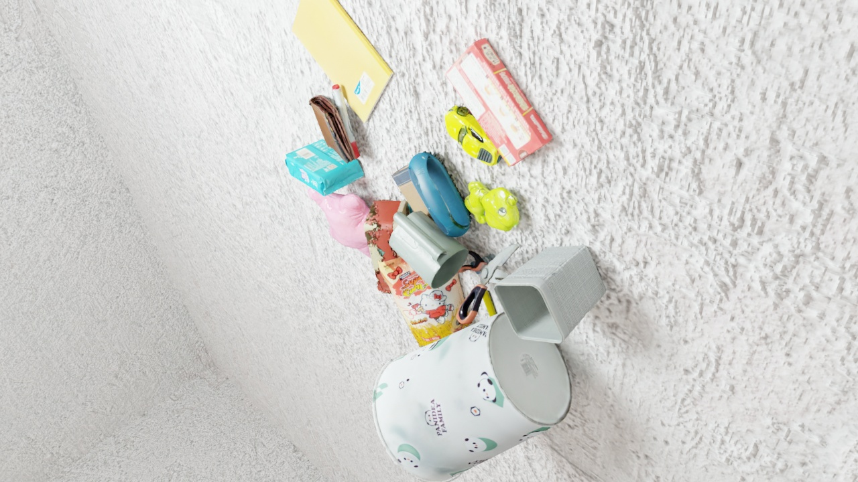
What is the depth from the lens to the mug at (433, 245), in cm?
96.8
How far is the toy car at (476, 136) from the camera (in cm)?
85.0
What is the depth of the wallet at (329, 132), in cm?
108.7
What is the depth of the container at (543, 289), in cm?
82.8
